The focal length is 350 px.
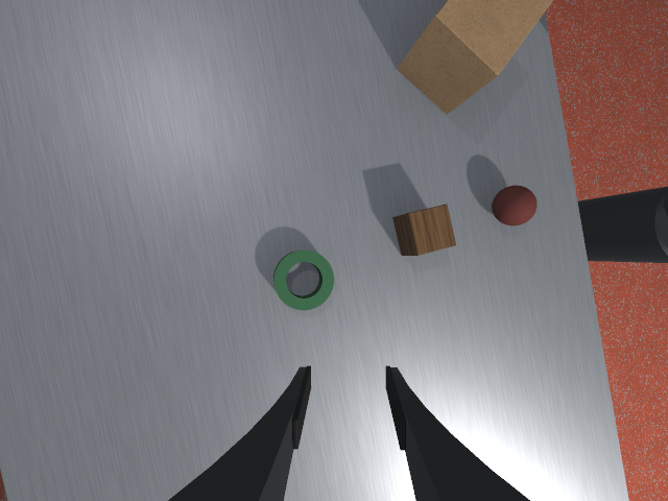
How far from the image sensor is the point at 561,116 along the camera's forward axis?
37.7 centimetres

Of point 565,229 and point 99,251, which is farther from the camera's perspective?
point 565,229

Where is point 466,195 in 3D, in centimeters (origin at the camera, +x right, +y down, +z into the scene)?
(13.5, -5.6, 35.4)

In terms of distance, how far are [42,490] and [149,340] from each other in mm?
141

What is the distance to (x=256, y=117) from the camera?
1.029 feet

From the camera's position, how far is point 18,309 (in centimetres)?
27.6

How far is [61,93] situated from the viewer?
0.929ft

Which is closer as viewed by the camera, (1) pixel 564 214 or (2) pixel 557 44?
(1) pixel 564 214

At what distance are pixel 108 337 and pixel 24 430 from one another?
9.3 cm

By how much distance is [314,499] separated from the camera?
12.68 inches

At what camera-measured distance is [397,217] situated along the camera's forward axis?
0.327m

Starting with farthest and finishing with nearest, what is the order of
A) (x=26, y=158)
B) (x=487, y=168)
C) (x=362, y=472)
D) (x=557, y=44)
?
(x=557, y=44) > (x=487, y=168) > (x=362, y=472) > (x=26, y=158)

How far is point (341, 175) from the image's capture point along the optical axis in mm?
329

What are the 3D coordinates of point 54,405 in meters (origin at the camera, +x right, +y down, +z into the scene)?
(-0.227, 0.126, 0.281)

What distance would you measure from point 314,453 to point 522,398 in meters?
0.224

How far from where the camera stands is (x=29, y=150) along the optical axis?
27.9 cm

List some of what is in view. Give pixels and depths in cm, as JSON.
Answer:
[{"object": "cube", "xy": [424, 231], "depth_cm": 30.4}, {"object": "ball", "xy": [514, 206], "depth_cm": 32.5}, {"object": "box", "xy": [468, 47], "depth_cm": 26.8}]

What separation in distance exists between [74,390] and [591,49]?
1727 mm
